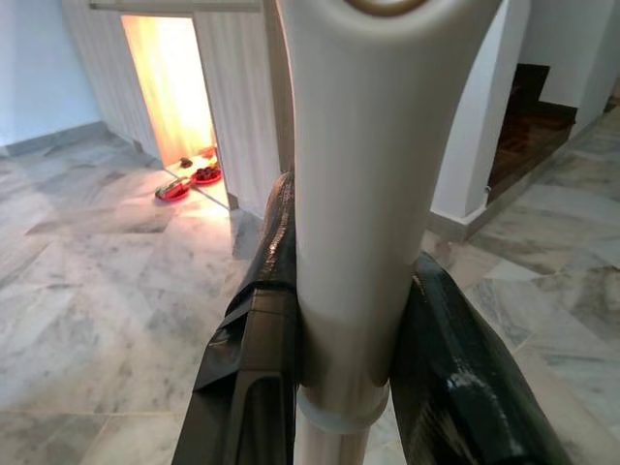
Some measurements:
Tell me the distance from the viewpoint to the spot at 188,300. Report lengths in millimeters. The spot at 188,300 sits about 1213 millimetres away.
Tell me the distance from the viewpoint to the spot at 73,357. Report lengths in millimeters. The spot at 73,357 sits about 1057 millimetres away.
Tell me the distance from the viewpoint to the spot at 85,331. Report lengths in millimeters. The spot at 85,331 sits about 1132 millimetres away.
